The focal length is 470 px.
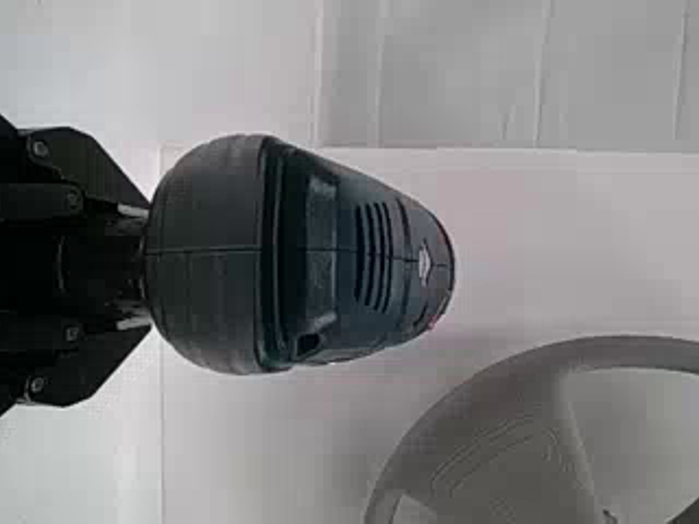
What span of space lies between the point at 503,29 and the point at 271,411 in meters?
0.792

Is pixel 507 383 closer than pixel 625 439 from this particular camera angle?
Yes

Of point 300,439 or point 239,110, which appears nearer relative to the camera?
point 300,439

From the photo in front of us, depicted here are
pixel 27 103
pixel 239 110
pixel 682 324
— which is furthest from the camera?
pixel 239 110

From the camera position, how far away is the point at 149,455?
1.094 ft

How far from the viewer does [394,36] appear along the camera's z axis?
851mm

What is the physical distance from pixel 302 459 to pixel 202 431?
0.075m

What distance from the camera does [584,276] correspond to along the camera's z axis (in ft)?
0.972

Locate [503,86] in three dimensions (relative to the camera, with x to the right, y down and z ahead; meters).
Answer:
(0.272, -0.311, 0.840)

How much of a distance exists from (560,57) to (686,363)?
2.489 feet

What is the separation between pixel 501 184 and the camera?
0.298 meters

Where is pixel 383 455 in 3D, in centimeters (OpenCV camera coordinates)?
(2.3, 13.2, 32.1)

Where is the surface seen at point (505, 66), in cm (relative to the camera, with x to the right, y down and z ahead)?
(27.5, -34.5, 83.7)

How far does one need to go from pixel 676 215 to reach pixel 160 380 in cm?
35.6

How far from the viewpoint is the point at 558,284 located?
0.980ft

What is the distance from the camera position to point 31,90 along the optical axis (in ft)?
0.689

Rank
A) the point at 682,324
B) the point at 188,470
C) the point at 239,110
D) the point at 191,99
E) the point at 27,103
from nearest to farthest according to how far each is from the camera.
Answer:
the point at 27,103, the point at 682,324, the point at 188,470, the point at 191,99, the point at 239,110

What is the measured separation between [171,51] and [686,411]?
16.45 inches

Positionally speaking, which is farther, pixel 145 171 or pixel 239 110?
pixel 239 110

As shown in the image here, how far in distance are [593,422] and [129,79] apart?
359 mm

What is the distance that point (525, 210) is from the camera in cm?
29.7

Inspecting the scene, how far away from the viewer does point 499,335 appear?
30.5 centimetres

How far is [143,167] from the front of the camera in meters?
0.303
